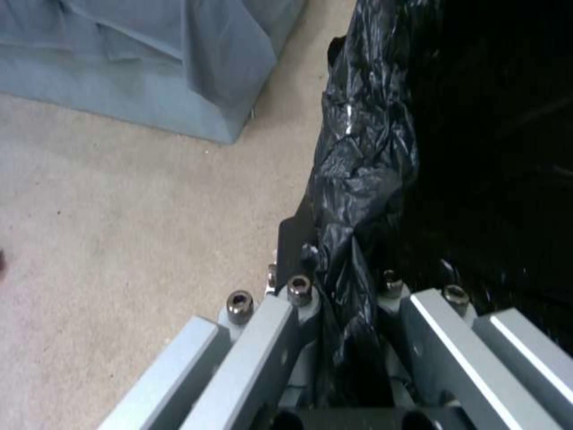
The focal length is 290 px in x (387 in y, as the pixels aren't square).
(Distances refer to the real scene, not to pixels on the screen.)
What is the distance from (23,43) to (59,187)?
0.250m

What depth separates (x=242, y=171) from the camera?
0.622 meters

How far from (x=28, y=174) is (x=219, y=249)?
61.5cm

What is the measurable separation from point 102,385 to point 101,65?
1.642 feet

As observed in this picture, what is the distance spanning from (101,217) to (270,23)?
479 mm

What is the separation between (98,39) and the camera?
1.795 ft

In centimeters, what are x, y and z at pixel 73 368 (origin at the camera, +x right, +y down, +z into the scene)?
(-36.6, 19.5, 50.7)

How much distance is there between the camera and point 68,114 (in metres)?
0.854

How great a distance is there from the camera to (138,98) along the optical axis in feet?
2.221

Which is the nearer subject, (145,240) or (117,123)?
(145,240)

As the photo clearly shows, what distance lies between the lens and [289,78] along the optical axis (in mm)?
722

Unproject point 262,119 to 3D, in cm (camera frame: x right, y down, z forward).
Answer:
(-5.0, -17.2, 67.8)

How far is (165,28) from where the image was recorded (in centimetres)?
47.8

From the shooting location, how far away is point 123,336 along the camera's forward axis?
1.685 feet

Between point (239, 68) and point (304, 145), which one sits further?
point (304, 145)

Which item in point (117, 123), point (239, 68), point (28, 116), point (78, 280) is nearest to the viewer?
point (239, 68)

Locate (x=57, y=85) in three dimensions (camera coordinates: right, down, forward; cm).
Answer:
(-62.0, -27.4, 79.6)

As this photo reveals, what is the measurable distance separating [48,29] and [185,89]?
290 mm

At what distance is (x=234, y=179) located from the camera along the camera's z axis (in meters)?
0.618

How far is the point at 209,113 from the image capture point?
60.8cm

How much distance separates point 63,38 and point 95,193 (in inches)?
9.84

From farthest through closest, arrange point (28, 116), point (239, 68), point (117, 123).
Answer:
point (28, 116) > point (117, 123) > point (239, 68)

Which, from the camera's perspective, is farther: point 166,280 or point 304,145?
point 304,145
